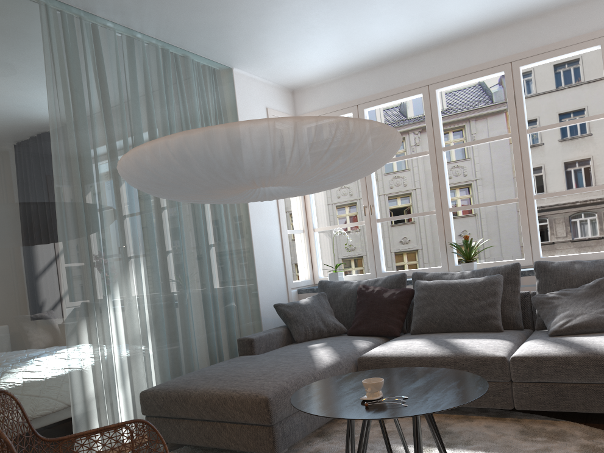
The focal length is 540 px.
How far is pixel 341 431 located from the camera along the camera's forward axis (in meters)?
3.19

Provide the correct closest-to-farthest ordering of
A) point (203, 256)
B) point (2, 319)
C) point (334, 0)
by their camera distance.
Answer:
point (2, 319) → point (334, 0) → point (203, 256)

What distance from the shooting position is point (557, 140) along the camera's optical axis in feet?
179

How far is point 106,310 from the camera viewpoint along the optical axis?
3.29 metres

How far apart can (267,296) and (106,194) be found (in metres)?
1.79

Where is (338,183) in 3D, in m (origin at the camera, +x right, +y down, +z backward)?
(0.19, -0.22, -2.85)

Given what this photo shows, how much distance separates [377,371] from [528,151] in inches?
102

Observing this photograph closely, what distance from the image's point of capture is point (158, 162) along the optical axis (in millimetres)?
2341

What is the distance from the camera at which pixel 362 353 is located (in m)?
3.66

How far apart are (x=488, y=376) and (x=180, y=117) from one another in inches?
110

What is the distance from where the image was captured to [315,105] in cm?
542

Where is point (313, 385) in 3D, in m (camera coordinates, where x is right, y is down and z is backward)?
(0.06, 0.76, -2.52)

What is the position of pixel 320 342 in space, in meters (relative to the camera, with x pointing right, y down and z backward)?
(0.14, 0.88, -4.00)

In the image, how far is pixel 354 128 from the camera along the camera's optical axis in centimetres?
232

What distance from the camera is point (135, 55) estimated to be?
3.81m

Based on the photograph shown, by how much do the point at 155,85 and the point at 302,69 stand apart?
1.53m

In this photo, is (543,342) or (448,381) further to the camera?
(543,342)

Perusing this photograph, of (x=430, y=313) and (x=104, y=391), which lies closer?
(x=104, y=391)

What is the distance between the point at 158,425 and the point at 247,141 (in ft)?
6.12

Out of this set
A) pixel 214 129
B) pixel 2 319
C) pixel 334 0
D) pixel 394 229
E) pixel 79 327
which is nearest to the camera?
pixel 214 129

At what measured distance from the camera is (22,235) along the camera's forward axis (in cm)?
291

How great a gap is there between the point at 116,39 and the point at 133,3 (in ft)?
1.03

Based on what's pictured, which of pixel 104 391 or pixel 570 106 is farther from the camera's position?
pixel 570 106
